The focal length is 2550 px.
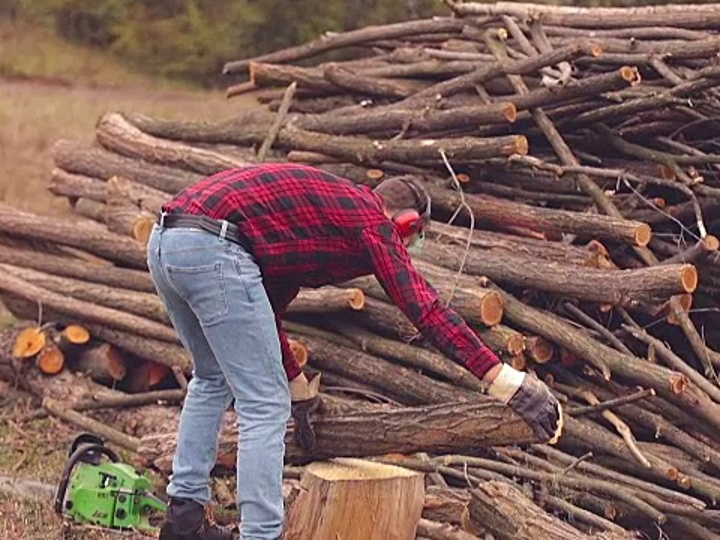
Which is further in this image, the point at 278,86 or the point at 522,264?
the point at 278,86

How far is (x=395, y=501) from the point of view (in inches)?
392

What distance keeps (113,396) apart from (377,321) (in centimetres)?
220

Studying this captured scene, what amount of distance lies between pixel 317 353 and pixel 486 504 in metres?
3.66

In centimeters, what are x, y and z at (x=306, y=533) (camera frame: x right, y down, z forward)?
(-21, 104, 1004)

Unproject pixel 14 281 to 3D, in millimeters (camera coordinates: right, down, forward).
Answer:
(-2397, 78, 17691)

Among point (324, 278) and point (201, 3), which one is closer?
point (324, 278)

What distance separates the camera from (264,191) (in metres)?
9.53

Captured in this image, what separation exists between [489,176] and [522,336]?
266 cm

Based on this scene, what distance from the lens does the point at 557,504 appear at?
461 inches

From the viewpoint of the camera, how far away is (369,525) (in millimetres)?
9930

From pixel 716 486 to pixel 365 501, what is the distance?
2.58m

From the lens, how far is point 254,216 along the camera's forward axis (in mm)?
9443

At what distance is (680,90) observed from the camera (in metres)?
14.0

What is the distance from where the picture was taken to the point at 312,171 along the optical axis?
9.67 m

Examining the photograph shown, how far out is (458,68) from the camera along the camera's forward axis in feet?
57.7

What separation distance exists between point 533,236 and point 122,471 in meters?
3.77

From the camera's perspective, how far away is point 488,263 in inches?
549

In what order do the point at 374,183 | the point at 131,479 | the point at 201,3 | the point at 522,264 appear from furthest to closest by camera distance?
the point at 201,3, the point at 374,183, the point at 522,264, the point at 131,479

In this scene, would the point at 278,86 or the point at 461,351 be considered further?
the point at 278,86

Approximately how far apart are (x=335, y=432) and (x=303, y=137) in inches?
259

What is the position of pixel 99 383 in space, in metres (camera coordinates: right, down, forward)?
(-1.69, 0.74, 16.59)

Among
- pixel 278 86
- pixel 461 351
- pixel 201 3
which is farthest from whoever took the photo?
pixel 201 3
